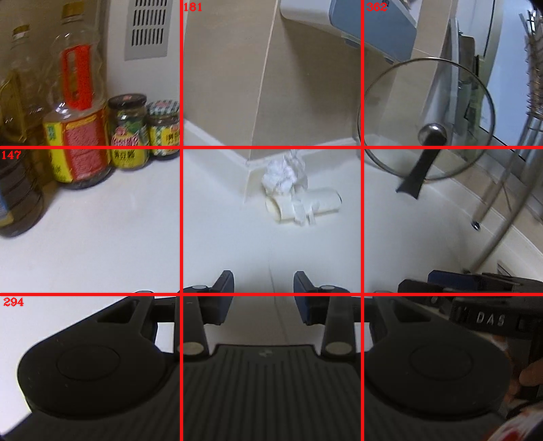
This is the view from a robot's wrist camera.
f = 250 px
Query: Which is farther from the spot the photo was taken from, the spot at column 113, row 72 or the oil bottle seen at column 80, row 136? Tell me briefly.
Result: I'd go with the spot at column 113, row 72.
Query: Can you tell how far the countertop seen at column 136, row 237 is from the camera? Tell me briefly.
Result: Estimated at 28.3cm.
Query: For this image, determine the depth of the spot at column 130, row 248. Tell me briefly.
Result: Close to 26.9cm.
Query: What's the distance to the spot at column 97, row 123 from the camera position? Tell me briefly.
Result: Looks like 29.5cm.
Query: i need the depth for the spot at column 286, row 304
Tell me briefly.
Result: Roughly 25.2cm.
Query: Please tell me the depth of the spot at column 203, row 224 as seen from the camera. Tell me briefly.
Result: Roughly 32.4cm from the viewpoint.
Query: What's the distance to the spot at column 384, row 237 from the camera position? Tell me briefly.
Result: Maybe 36.8cm.
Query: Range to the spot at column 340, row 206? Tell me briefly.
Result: I'd estimate 38.2cm.
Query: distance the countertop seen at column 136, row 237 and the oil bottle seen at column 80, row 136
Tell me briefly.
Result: The distance is about 17.4cm.
